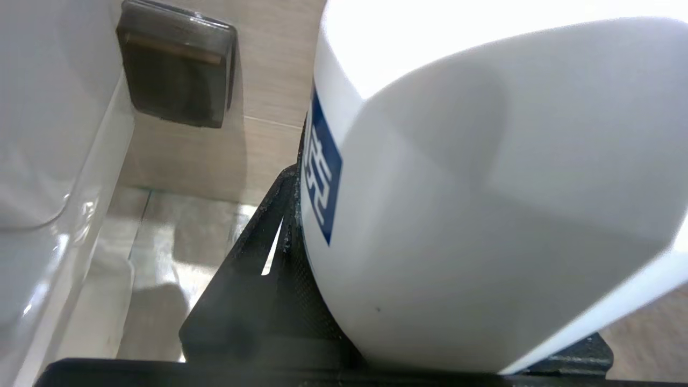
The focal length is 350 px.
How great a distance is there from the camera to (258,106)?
46.2 cm

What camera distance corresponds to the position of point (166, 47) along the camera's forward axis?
338mm

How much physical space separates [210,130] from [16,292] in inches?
14.20

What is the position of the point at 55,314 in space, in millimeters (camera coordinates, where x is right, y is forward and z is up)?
(-178, 209, -74)

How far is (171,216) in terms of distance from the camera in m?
0.676

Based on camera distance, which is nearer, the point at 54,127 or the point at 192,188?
the point at 54,127

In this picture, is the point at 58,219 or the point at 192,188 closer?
the point at 58,219

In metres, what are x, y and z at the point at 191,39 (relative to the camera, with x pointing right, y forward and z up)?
(-0.155, 0.344, 0.156)

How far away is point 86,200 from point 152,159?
40.4 centimetres

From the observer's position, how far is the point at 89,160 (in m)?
0.222

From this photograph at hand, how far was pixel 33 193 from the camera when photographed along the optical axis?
0.582 feet

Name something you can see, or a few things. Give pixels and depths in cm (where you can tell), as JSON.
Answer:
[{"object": "dark squarish block", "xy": [177, 70], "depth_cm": 35.9}, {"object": "cleaner", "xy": [484, 188]}]

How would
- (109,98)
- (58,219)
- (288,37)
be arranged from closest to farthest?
(58,219), (109,98), (288,37)

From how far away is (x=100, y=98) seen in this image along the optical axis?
0.230 m

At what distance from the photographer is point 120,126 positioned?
0.269 m

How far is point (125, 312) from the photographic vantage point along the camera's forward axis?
57.3 centimetres

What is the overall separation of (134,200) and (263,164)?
0.950 feet

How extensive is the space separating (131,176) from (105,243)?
0.129 meters
